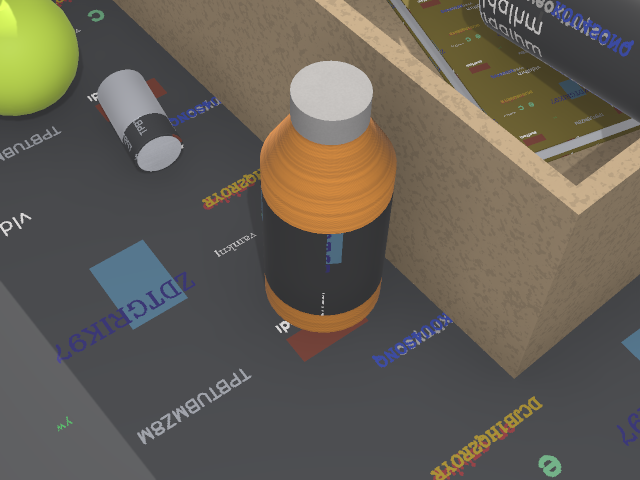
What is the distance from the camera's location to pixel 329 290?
0.416 meters

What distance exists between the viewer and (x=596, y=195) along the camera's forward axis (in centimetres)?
34.0

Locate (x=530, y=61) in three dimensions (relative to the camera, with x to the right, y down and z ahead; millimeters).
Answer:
(112, -95, 525)

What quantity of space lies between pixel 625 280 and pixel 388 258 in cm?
11.0

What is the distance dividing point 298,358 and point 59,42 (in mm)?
197

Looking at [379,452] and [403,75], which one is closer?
[403,75]

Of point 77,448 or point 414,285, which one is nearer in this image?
point 77,448

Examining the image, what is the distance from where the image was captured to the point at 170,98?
0.526m

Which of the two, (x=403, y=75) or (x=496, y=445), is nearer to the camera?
(x=403, y=75)

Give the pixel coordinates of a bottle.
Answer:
(326, 201)

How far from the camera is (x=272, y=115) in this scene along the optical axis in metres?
0.483

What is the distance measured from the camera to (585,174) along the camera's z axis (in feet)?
1.633

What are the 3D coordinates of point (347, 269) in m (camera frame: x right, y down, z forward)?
(0.011, 0.012, 0.405)

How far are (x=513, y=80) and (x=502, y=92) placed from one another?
0.011 metres

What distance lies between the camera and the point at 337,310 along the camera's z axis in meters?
0.430

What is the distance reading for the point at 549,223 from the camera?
35.1 centimetres

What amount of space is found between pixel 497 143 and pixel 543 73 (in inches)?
7.21

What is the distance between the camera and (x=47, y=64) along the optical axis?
48.0 centimetres
